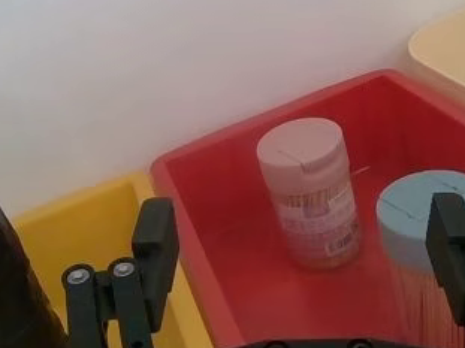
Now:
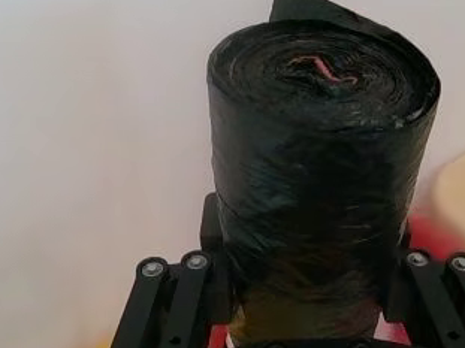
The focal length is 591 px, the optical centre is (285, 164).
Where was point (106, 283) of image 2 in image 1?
[70, 117]
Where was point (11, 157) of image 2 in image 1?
out of view
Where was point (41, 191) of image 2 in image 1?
out of view
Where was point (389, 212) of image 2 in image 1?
on the gripper
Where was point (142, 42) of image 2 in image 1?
out of view
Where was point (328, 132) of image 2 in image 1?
moved
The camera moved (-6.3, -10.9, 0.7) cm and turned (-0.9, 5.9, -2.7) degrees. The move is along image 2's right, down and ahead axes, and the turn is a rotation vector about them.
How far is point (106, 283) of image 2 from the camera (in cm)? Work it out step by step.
Match in image 1: (70, 117)
Lens distortion: small
Corrected for the turn = (70, 117) rotated by (0.9, -5.9, 2.7) degrees = (1, 93)
Shift in y = 93 - 283 = -190 px
Pixels from centre = 93 - 164 = -71 px
Depth = (focal length * move down - pixels from centre * move ahead) / shift = (591 * (-10.9) - (-71) * 0.7) / (-190) = (-6441.9 - (-49.7)) / (-190) = -6392.2 / (-190) = 33.6 cm
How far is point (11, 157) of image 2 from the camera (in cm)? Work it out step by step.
Match in image 1: out of view, so can't triangulate
Depth ≈ 28.0 cm
